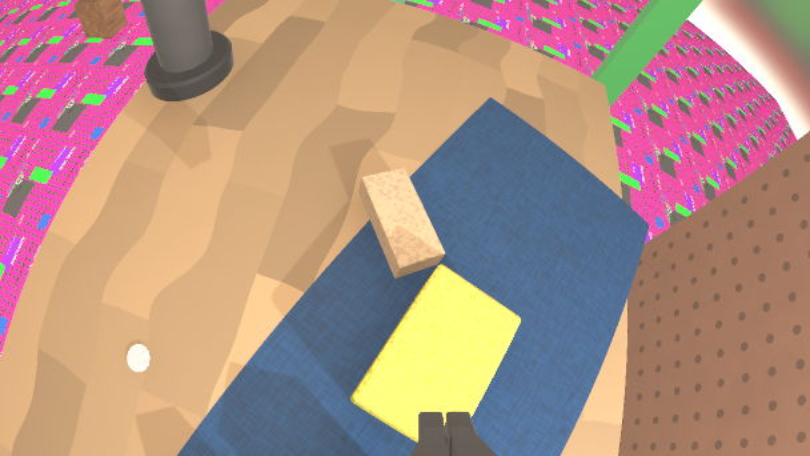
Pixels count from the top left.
- How much lateral travel brings the tool tip in line with the coin at (139,358)?
[A] left 0.191 m
[B] right 0.191 m
- A
- Check: the box at (400,222) lies to the left of the end effector?
[A] Yes
[B] No
- A
- Tell me how much farther the gripper must advance to line up with the box at (400,222).
[A] 0.073 m
[B] 0.213 m
[C] 0.363 m
[D] 0.124 m
- D
